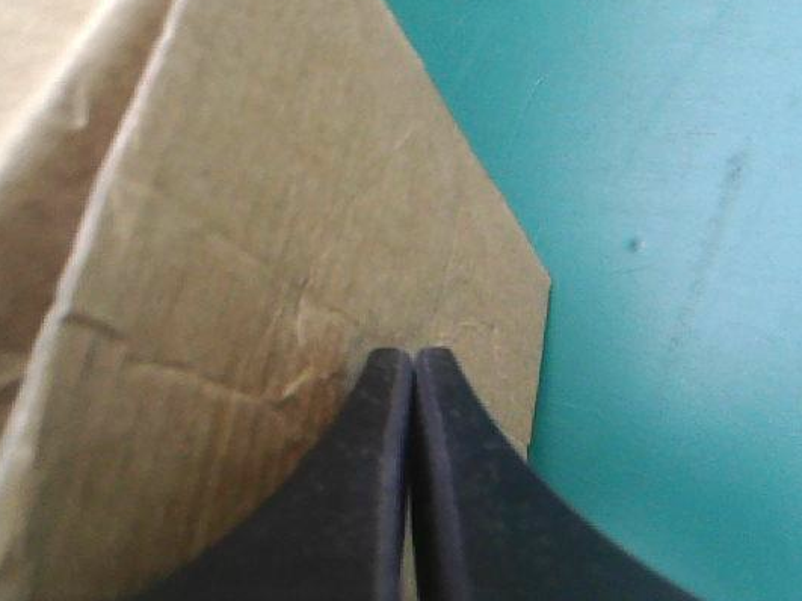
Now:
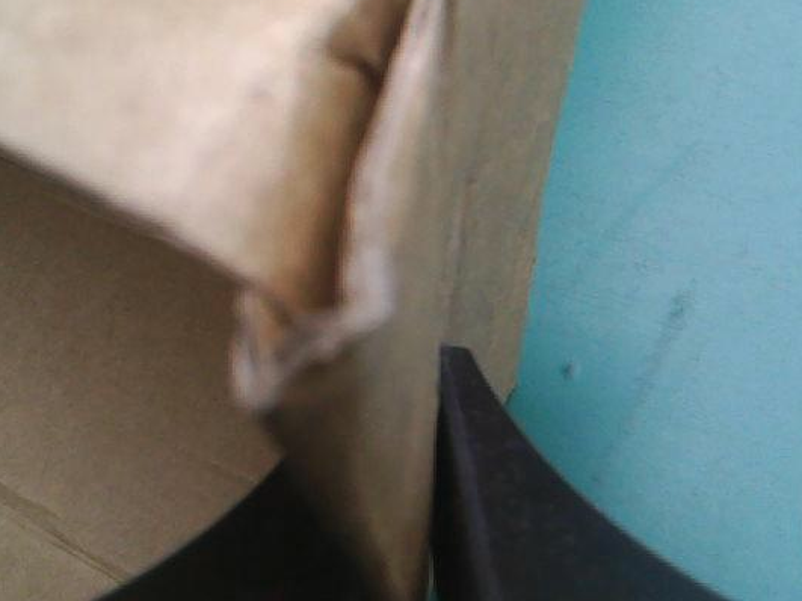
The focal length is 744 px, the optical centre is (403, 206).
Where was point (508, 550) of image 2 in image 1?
on the gripper
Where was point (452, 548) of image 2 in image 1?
on the gripper
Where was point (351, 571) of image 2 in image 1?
on the gripper
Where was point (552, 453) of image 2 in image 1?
[609, 338]
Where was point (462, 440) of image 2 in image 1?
on the gripper
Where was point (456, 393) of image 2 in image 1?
on the gripper
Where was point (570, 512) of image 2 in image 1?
on the gripper
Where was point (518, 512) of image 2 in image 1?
on the gripper
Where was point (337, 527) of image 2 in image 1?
on the gripper
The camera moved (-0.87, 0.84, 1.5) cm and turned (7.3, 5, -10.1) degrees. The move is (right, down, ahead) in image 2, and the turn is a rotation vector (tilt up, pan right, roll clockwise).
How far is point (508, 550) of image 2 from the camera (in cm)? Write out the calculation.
Same point in image 1: it moves with the camera, so can't triangulate
Depth: about 6.7 cm
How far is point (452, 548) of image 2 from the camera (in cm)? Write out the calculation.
Same point in image 1: it moves with the camera, so can't triangulate
Depth: about 8.2 cm
